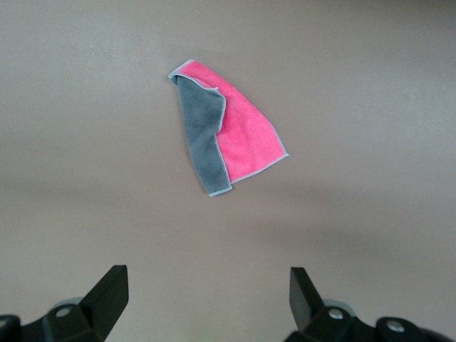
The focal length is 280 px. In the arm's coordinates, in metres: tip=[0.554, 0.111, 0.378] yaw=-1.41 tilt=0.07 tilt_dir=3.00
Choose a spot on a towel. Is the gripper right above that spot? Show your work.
Towel: pixel (225, 135)
Going straight down, the gripper lands at: (226, 167)
Error right in the image ≈ -0.001 m
Error up in the image ≈ 0.062 m
Image right, in the arm's axes = (cos(yaw), sin(yaw)) = (cos(-1.41), sin(-1.41)) = (0.160, -0.987)
Image up, in the arm's axes = (-sin(yaw), cos(yaw)) = (0.987, 0.160)
Move = error right · image right + error up · image up = -0.001 · (0.160, -0.987) + 0.062 · (0.987, 0.160) = (0.061, 0.011) m
Goal = tip + move = (0.554, 0.111) + (0.061, 0.011) = (0.615, 0.122) m
Distance to move = √(0.061² + 0.011²) = 0.062 m
Lined up (within 0.02 m)? 0.062 ≥ 0.02, so no
